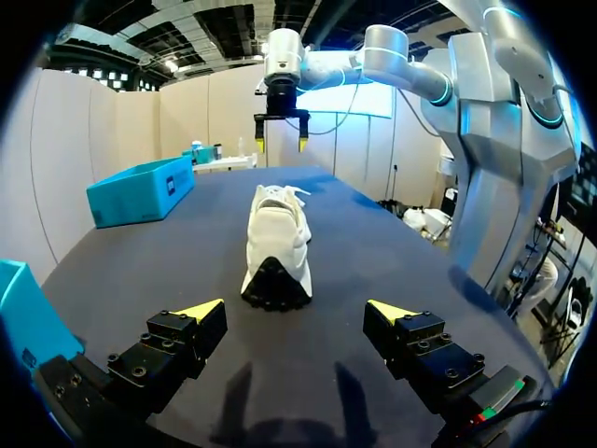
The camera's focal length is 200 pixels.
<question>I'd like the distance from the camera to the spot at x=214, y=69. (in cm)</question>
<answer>around 287.1 cm</answer>
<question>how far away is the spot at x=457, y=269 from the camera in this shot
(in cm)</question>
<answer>around 28.5 cm</answer>
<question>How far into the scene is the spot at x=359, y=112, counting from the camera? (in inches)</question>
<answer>around 57.2 in</answer>
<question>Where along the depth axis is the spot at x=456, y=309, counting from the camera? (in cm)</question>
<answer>around 20.3 cm</answer>
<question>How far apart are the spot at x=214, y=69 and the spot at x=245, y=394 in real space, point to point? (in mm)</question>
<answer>around 4762 mm</answer>
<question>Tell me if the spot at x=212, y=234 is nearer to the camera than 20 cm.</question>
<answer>no</answer>
